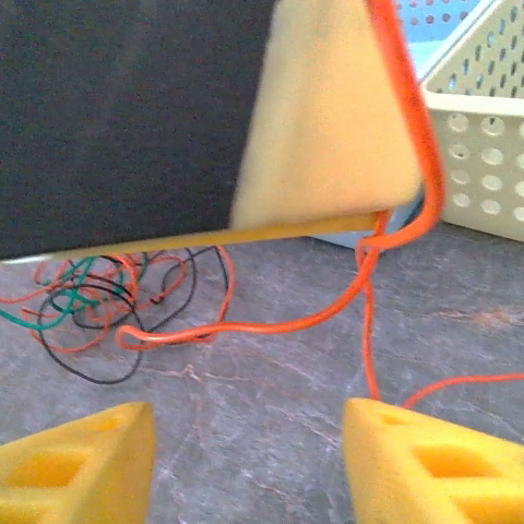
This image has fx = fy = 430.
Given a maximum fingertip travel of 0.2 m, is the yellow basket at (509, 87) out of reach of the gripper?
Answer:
yes
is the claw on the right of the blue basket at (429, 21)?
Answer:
no
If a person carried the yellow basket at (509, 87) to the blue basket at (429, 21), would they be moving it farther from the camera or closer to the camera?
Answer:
farther
